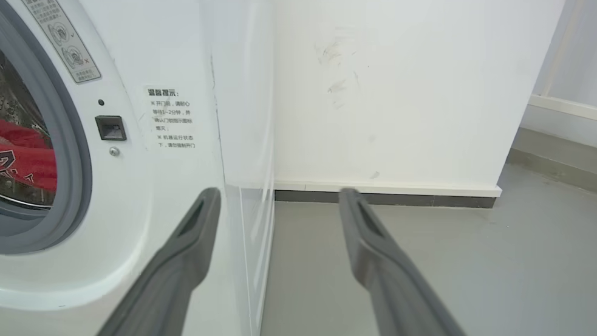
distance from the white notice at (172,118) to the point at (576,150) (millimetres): 1550
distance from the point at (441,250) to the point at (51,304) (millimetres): 824
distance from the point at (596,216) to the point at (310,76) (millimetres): 959
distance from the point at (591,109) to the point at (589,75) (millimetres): 133
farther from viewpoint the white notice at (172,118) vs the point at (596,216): point at (596,216)
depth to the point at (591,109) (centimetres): 121
